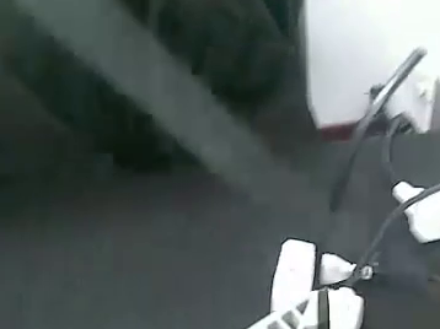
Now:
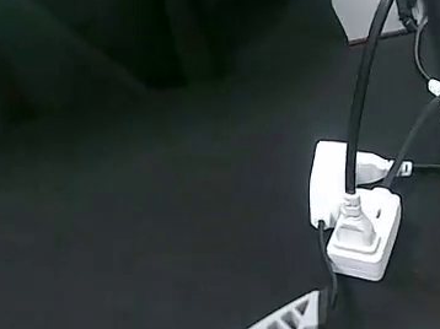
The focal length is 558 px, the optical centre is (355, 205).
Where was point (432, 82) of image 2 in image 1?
[399, 186]
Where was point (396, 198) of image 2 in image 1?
[359, 298]
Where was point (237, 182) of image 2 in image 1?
[201, 273]
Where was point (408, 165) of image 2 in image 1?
[369, 269]
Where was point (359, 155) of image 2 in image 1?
[324, 256]
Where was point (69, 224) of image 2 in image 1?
[24, 306]
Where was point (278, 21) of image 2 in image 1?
[257, 117]
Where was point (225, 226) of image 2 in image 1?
[184, 318]
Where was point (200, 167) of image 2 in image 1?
[166, 255]
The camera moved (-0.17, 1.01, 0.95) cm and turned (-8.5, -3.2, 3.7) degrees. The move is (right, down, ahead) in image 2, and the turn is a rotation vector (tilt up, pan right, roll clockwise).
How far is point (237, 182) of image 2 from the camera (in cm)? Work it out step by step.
Same point in image 1: (201, 273)
Lens distortion: small
With the camera's turn undone = (201, 273) rotated by (8.5, 3.2, -3.7) degrees = (237, 198)
Parallax in y = 198 − 182 = 16 px
Pixels from centre = 198 − 205 = -7 px
Depth = (focal length × move down − pixels from centre × move ahead) / parallax = (558 × 1.01 − (-7) × 0.95) / 16 = (563.58 − (-6.65)) / 16 = 570.23 / 16 = 35.6 cm
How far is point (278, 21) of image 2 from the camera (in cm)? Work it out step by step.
Same point in image 1: (257, 117)
Lens distortion: small
With the camera's turn undone = (257, 117) rotated by (8.5, 3.2, -3.7) degrees = (278, 36)
Parallax in y = 36 − 21 = 15 px
Pixels from centre = 36 − 205 = -169 px
Depth = (focal length × move down − pixels from centre × move ahead) / parallax = (558 × 1.01 − (-169) × 0.95) / 15 = (563.58 − (-160.55)) / 15 = 724.13 / 15 = 48.3 cm
